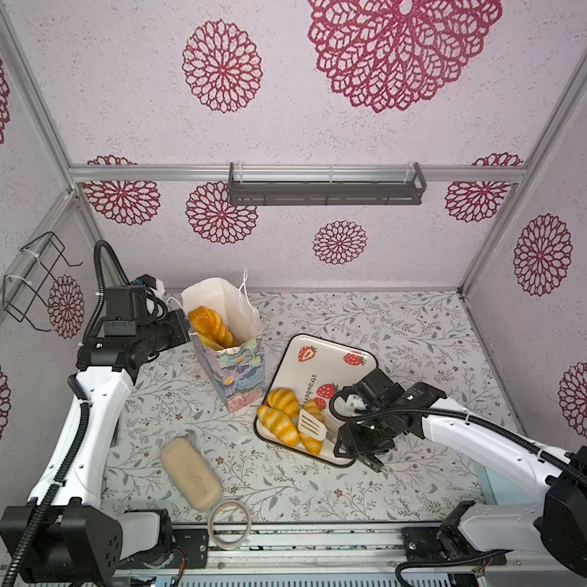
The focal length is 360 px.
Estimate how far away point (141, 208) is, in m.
1.040
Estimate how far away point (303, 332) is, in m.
1.123
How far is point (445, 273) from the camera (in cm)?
124.8
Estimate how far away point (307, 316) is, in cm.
117.8
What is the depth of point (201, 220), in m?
1.083
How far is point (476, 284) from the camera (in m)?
1.232
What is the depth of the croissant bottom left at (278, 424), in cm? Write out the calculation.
True span ≈ 13.0 cm
Edge pixels: (260, 405), (297, 442)
Span in pixels = √((297 - 260)² + (442 - 405)²) = 52 px
Distance = focal length × true span / span in pixels = 360 × 13.0 / 52 = 90.0 cm
